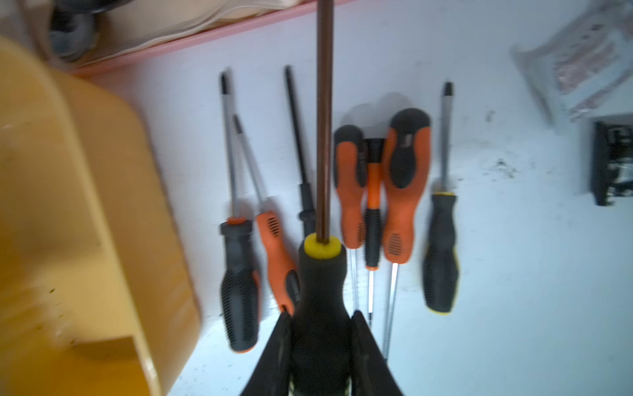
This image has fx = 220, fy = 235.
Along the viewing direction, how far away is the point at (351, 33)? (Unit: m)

The point at (351, 33) sits about 0.160 metres away.

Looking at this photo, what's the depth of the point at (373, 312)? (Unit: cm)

The camera is 19.0 centimetres from the point at (373, 312).

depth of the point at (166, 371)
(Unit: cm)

Close to 13.3 centimetres.

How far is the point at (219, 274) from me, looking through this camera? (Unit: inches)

That's 7.5 inches.

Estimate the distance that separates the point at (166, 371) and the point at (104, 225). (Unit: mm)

Roughly 88 millimetres.

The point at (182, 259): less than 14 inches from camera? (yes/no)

Yes

